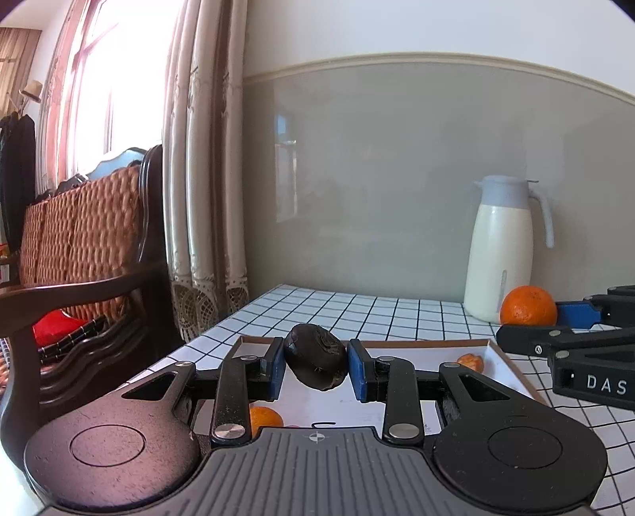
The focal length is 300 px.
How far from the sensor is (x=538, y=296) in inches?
5.97

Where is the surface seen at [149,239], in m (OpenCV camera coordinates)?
(-0.442, -0.091, 0.688)

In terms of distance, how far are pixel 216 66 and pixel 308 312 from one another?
24.59 inches

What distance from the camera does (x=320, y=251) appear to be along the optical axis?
696mm

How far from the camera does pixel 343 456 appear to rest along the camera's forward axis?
5.3 centimetres

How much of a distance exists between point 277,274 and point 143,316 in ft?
1.239

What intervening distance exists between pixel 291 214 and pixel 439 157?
1.203ft

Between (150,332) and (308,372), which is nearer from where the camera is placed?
(308,372)

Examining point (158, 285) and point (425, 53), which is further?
point (158, 285)

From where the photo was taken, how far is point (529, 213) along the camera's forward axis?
43.5cm

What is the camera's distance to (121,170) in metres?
0.720

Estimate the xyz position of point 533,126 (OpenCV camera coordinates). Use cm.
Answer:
(47.1, -32.2, 45.6)

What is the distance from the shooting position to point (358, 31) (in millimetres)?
540

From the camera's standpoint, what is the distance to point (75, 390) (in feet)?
1.489

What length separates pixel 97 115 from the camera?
3.443ft

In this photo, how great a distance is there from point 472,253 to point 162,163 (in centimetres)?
73.0

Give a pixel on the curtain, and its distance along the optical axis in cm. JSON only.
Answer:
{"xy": [198, 190], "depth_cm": 60.6}

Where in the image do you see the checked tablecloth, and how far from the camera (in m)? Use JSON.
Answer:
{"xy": [381, 314], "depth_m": 0.549}

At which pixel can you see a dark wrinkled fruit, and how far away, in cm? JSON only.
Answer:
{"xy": [315, 363], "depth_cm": 12.9}

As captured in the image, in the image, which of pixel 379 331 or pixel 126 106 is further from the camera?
pixel 126 106
